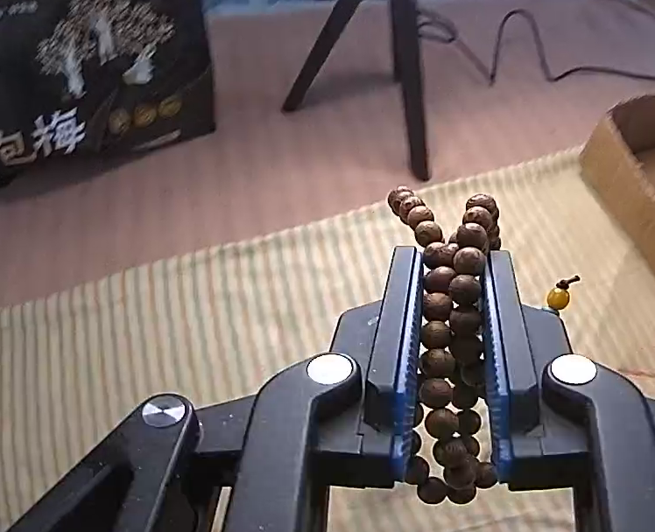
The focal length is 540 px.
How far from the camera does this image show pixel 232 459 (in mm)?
79

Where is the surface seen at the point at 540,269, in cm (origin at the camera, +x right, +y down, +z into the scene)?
(14.4, 0.6, 35.1)

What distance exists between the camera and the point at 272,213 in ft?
1.243

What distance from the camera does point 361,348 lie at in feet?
0.311

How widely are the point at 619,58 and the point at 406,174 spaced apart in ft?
1.036

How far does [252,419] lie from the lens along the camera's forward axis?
0.078 meters

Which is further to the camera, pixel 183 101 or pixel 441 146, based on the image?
pixel 441 146

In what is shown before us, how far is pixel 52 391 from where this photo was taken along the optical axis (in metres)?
0.294

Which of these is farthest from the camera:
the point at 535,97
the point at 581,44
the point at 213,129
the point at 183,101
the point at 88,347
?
the point at 581,44

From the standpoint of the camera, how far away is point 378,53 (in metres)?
0.486

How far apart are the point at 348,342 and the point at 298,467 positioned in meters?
0.032

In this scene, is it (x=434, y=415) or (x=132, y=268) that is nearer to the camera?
(x=434, y=415)

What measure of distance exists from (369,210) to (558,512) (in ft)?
0.764

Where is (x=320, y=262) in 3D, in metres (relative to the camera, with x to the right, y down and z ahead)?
(-0.005, -0.002, 0.353)

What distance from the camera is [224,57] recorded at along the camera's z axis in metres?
0.473

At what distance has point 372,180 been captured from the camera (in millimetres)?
401

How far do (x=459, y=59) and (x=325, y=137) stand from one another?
0.172 m

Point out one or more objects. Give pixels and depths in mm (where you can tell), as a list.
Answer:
- wooden bead necklace (450, 347)
- black printed bag (69, 76): 328 mm
- tripod (409, 55): 349 mm
- small orange bead (559, 297)
